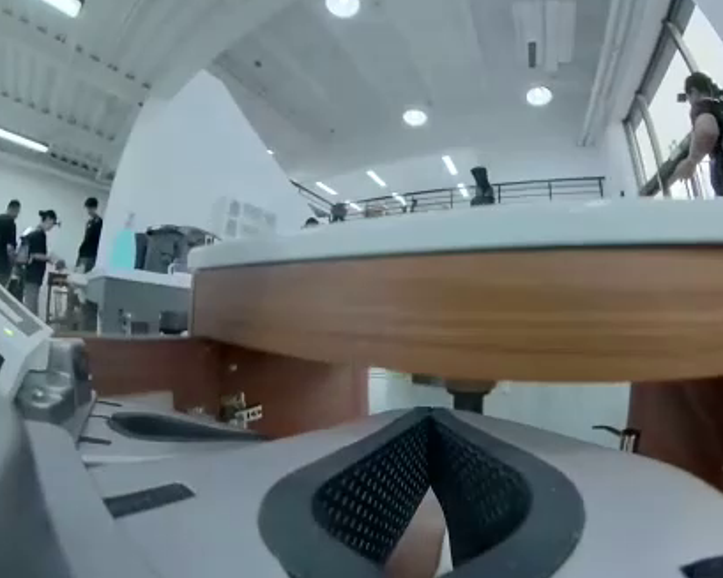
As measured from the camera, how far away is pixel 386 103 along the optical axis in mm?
5629

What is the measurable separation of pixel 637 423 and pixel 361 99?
7.176 metres

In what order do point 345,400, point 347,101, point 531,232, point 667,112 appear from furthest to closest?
point 347,101
point 667,112
point 345,400
point 531,232

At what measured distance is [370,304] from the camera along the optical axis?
0.177 metres

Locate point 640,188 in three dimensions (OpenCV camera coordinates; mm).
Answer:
(4984, -1913, 3018)

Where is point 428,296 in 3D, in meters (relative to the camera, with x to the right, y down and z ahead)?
(0.039, 0.004, 0.155)

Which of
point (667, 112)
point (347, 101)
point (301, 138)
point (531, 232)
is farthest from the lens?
point (301, 138)

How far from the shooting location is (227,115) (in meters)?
3.634

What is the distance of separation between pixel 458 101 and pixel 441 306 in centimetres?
672.8

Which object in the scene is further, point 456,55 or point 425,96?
point 425,96

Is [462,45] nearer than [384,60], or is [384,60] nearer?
[462,45]

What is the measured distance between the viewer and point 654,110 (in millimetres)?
2133

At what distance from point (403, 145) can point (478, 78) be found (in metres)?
2.710

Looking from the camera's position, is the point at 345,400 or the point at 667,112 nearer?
the point at 345,400

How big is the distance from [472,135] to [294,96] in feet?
14.720

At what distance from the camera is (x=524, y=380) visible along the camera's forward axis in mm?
122

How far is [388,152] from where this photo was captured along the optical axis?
7006 mm

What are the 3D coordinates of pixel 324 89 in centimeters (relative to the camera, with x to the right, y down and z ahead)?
(-109.8, -458.5, 554.5)

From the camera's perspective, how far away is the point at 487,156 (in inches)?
224.21

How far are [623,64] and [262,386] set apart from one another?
6002mm

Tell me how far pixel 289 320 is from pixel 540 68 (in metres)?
6.178

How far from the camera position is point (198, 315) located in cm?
30.7

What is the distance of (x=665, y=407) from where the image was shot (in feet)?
0.644
